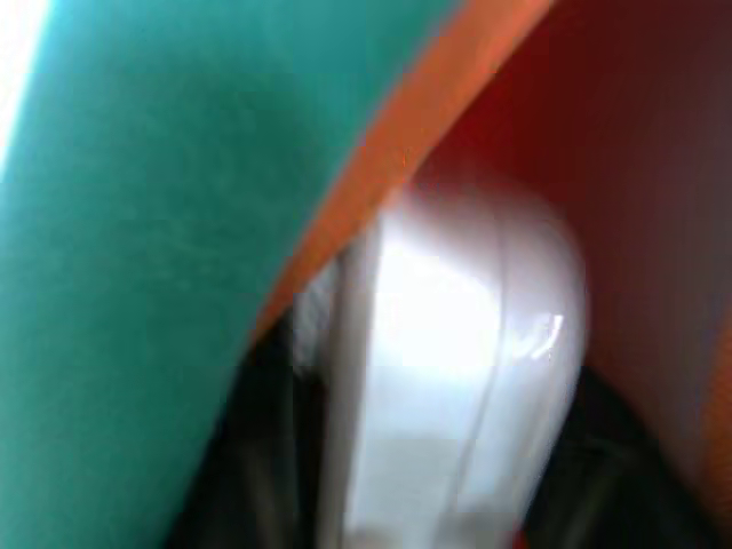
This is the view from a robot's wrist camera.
<question>distance camera the surface at 48,41</question>
<answer>4.9 centimetres</answer>
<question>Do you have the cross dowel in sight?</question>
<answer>no</answer>
<question>Find the distance between the surface at 419,509 and the camera.</question>
<answer>5.9 centimetres</answer>
